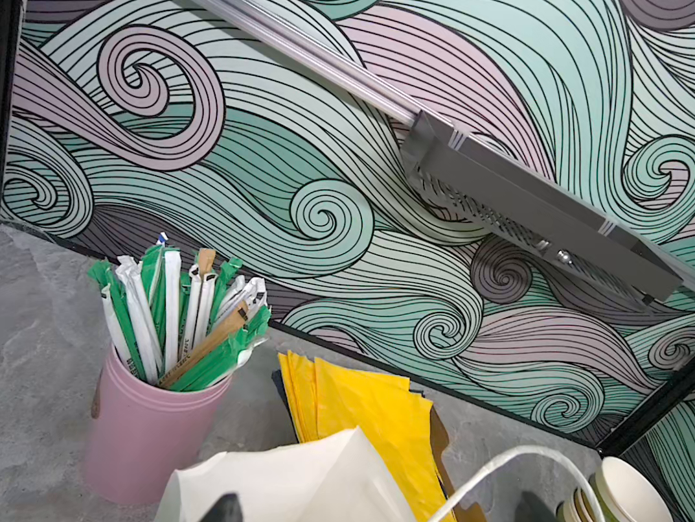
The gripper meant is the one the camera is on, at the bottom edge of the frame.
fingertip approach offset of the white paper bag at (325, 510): 4 inches
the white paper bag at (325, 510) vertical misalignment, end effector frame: down 6 inches
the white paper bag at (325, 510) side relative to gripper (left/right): left
